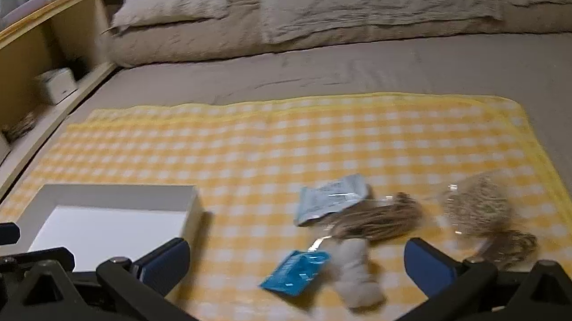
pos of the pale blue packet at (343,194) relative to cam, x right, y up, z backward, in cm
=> (5.1, -4.4, -40.2)
